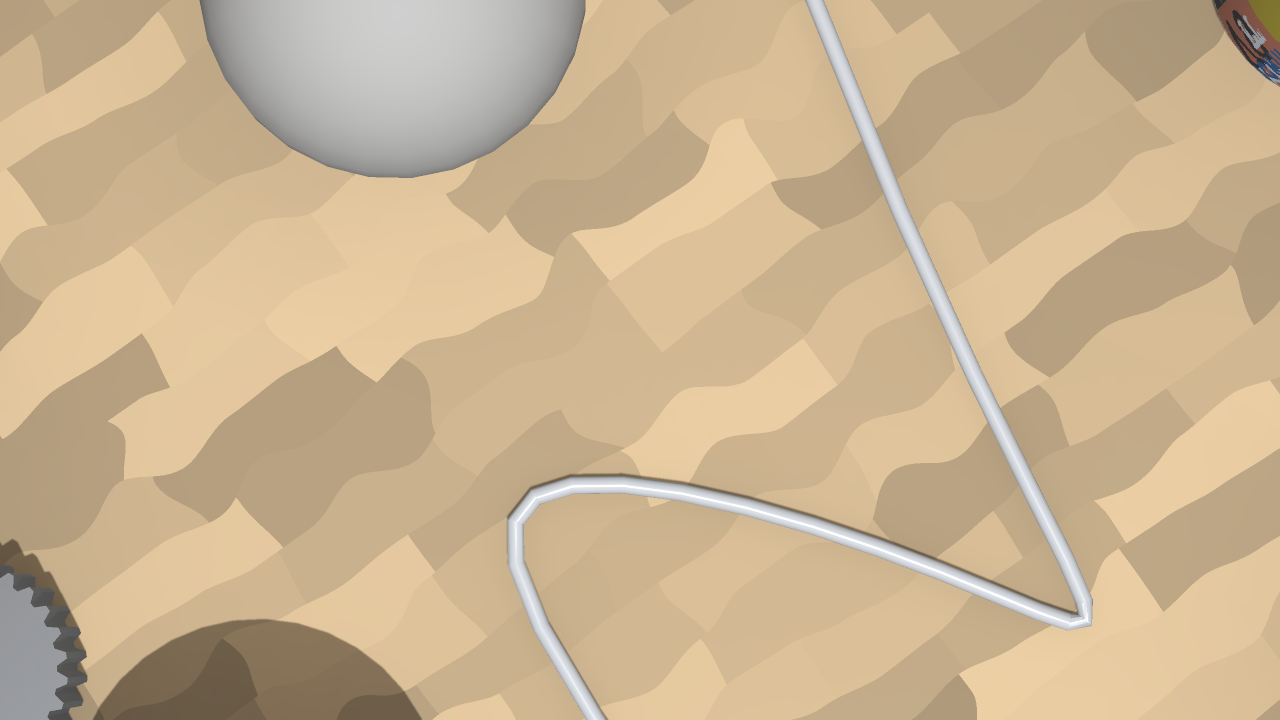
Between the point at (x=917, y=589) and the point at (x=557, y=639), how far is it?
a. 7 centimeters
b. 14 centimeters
a.
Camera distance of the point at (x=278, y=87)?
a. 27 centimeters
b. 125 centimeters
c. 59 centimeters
c.
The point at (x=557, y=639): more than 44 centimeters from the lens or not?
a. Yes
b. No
a.
